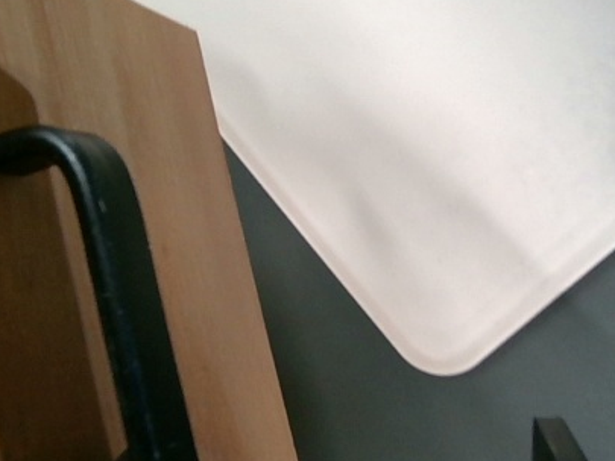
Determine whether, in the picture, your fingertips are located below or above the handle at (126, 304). The fingertips appear below the handle at (126, 304) in the picture.
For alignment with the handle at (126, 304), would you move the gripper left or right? I'm going with left.
